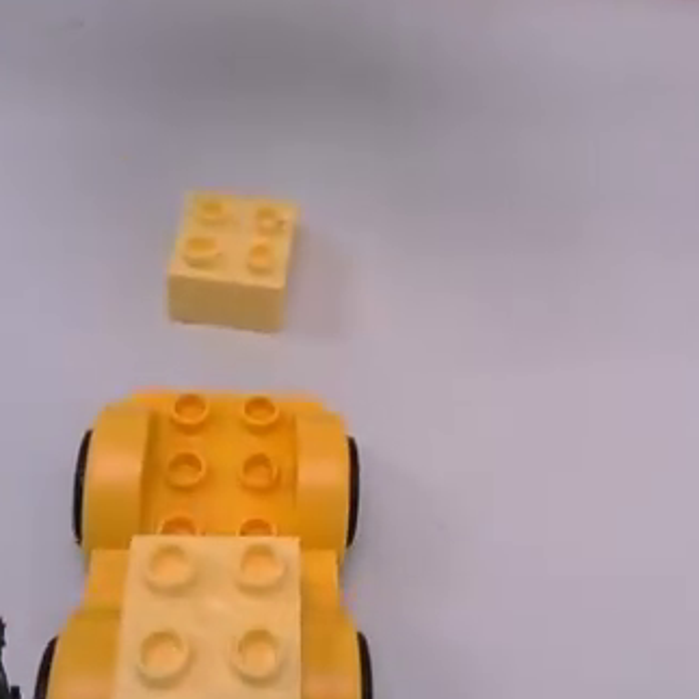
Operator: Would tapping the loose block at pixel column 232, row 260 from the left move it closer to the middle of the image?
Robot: Yes
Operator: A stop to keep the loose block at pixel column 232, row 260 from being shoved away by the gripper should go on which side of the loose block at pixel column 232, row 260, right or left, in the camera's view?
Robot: Left
